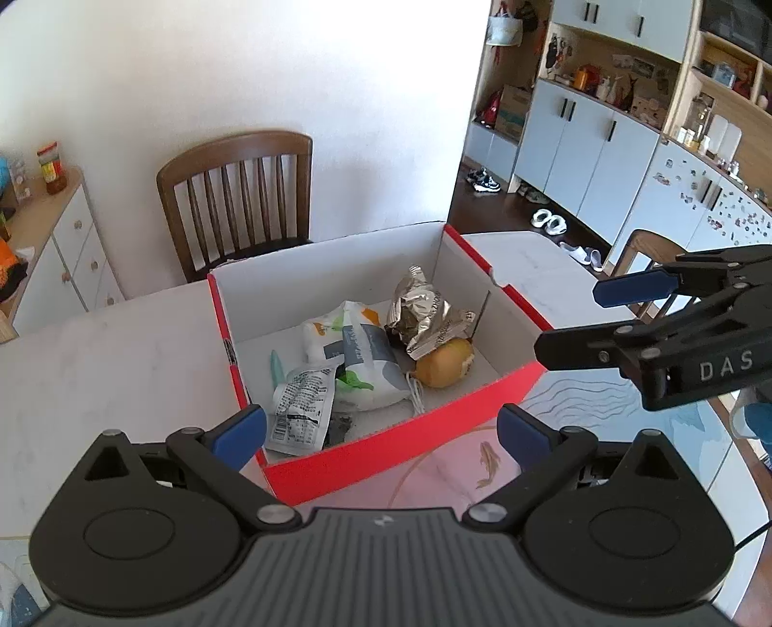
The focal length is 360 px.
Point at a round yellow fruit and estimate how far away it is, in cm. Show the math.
Location: (444, 369)
Opposite edges: (420, 382), (474, 348)
Size in the image = √((474 - 420)² + (382 - 348)²) = 64 px
Actual size ≈ 6.9 cm
Depth = focal length × actual size / size in the image = 360 × 6.9 / 64 = 38.8 cm
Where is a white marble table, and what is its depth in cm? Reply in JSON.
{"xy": [121, 347], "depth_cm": 37.4}
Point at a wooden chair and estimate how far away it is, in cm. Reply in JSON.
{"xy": [233, 155], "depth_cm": 86.2}
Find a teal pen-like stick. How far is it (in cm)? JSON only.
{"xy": [279, 369], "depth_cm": 37.9}
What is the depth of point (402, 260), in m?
0.44
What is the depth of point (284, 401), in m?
0.33
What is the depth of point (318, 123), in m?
0.97
